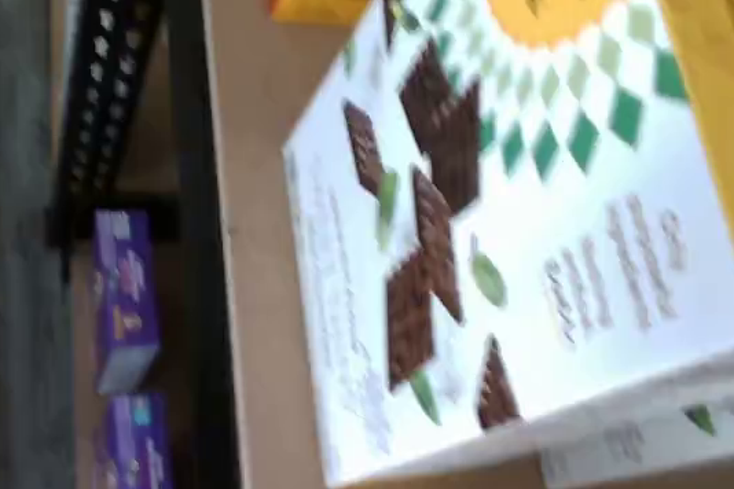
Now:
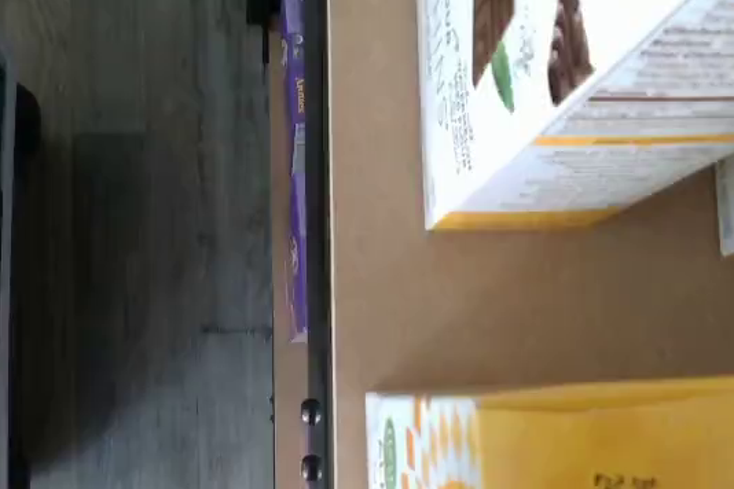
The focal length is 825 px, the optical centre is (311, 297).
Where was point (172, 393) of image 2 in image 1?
out of view
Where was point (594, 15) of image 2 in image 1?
[520, 386]
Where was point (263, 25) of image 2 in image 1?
[62, 247]
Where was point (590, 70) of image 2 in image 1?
[519, 418]
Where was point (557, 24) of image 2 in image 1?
[485, 380]
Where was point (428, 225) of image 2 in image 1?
[330, 485]
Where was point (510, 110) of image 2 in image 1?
[436, 423]
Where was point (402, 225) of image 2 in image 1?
[308, 487]
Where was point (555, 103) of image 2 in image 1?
[485, 431]
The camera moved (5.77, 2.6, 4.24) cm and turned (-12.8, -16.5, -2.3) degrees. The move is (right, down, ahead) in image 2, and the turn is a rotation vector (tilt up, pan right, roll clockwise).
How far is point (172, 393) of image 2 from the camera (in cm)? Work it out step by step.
Same point in image 1: out of view, so can't triangulate
Estimated depth ~ 98.4 cm
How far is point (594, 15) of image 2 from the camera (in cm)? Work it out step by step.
Same point in image 1: (520, 386)
Lens distortion: small
Without the rotation = (520, 386) rotated by (12.8, 16.5, 2.3) degrees = (801, 214)
Disparity in x = 801 - 594 = 207 px
Pixels from centre = 801 - 311 = 490 px
Depth = (focal length * move right - pixels from centre * move ahead) / disparity = (825 * 5.77 - 490 * 4.24) / 207 = (4760.25 - 2077.6) / 207 = 2682.65 / 207 = 13.0 cm
